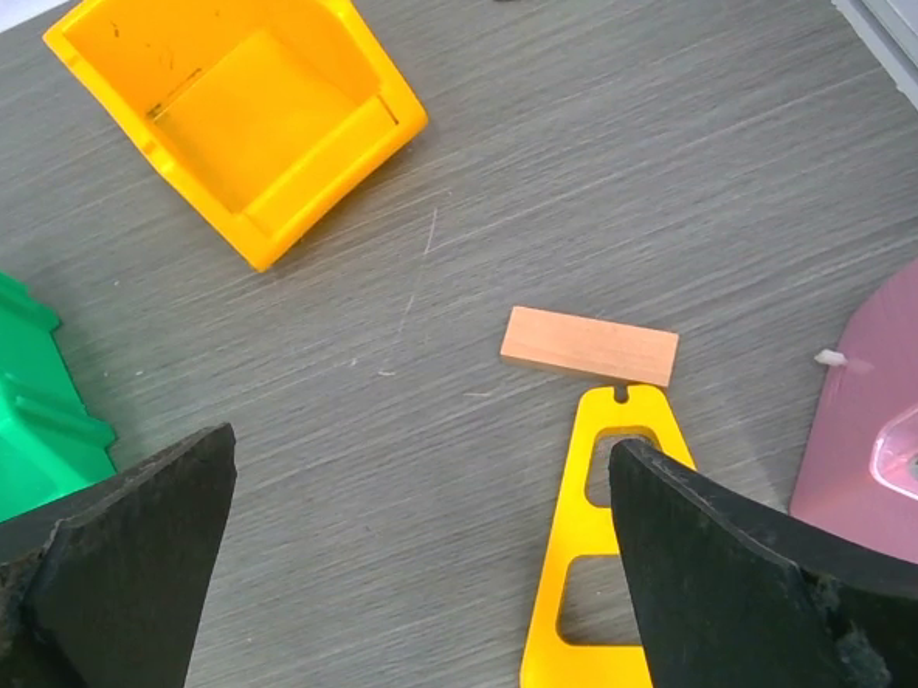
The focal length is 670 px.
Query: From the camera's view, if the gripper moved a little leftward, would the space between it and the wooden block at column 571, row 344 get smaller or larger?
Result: Larger
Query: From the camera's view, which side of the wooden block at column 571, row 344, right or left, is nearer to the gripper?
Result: Left
